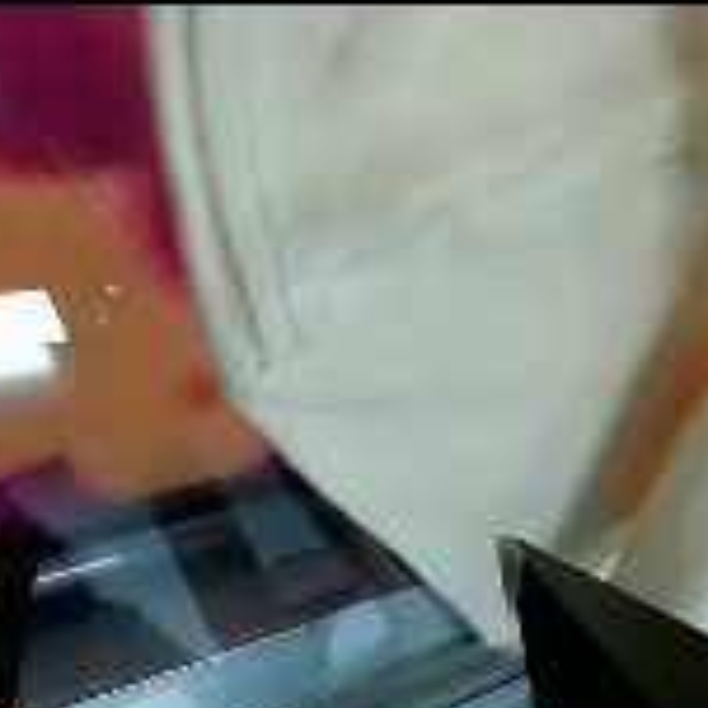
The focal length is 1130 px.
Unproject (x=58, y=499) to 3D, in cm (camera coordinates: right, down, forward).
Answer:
(-7.5, 3.7, 28.1)

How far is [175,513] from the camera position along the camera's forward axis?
31.4cm

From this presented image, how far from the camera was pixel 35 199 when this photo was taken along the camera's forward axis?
21.6 cm

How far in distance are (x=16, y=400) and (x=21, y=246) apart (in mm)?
44

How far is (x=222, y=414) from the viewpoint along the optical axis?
29.7 centimetres

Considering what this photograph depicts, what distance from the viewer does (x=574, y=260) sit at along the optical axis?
1.122 ft

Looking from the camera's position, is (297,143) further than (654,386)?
No

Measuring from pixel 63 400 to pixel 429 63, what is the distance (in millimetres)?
112

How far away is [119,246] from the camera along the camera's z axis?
0.237 metres

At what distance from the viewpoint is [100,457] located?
0.279 metres

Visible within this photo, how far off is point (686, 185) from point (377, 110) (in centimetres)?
13.7

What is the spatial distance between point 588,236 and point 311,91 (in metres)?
0.128

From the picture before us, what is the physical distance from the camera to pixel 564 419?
0.400m

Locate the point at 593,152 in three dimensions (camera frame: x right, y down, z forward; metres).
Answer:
(0.064, -0.054, 0.311)

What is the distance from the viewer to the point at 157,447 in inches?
11.40

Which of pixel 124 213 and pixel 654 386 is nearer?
pixel 124 213

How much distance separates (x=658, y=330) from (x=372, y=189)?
16.8 cm

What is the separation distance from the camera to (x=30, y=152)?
8.19 inches

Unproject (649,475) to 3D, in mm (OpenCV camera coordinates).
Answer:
(110, 46, 428)

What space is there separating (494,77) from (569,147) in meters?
0.045

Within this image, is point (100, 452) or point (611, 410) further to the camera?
point (611, 410)
